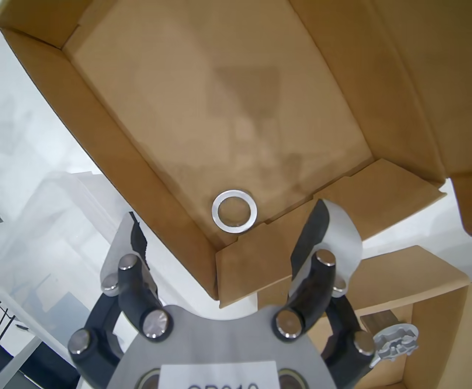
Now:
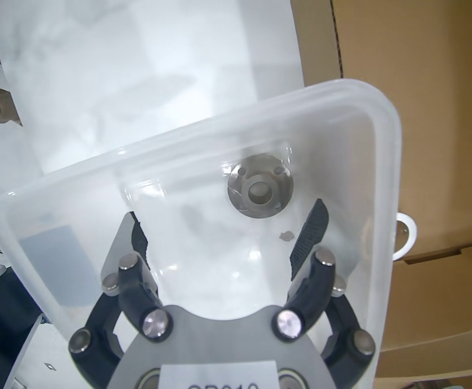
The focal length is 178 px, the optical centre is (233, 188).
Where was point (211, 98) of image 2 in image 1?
[87, 162]
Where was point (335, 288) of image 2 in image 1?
on the gripper
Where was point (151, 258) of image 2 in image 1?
hidden
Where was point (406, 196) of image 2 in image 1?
[239, 171]
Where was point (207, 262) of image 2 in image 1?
hidden
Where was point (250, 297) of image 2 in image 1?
[186, 287]
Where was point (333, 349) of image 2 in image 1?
on the gripper
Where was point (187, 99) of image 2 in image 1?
[75, 168]
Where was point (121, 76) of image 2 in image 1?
[40, 170]
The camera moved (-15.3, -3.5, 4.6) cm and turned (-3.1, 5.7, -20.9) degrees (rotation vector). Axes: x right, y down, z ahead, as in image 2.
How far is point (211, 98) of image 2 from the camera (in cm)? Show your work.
Same point in image 1: (87, 162)
Lens distortion: too large to triangulate
Depth ≈ 13.9 cm
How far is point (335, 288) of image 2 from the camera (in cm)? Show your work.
Same point in image 1: it moves with the camera, so can't triangulate
Depth ≈ 7.2 cm
